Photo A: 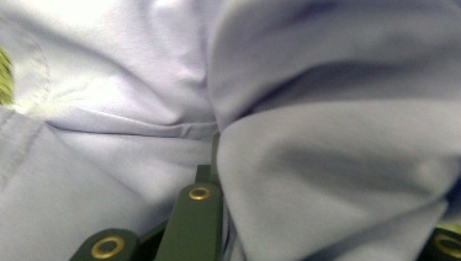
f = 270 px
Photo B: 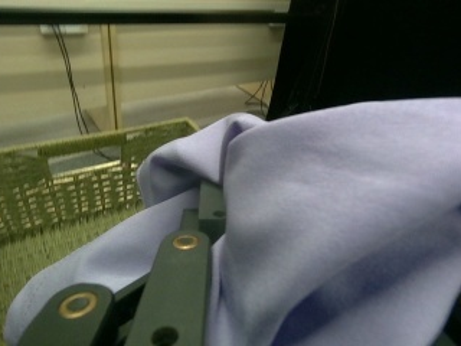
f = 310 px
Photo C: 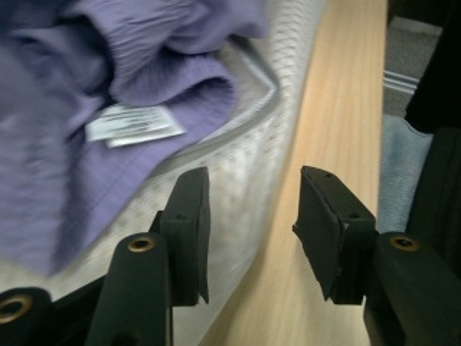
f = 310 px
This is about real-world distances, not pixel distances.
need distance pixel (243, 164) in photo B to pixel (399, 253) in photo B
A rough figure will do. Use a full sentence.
The real-world distance between pixel (243, 164) in photo B and pixel (399, 253) in photo B is approximately 4 cm.
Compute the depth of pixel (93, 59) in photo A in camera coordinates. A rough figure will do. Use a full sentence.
Pixel (93, 59) in photo A has a depth from the camera of 13 cm.
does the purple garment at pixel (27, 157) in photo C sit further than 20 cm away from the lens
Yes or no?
no
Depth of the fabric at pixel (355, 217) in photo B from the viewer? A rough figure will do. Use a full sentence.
The fabric at pixel (355, 217) in photo B appears at a camera distance of 6 cm.
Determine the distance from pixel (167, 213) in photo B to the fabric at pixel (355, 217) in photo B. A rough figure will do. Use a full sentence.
The straight-line distance between pixel (167, 213) in photo B and the fabric at pixel (355, 217) in photo B is 7 cm.
